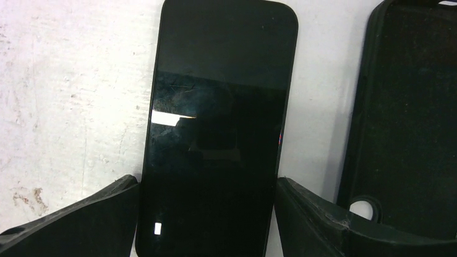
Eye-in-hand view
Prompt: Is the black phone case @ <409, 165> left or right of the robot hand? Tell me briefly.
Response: Right, no doubt.

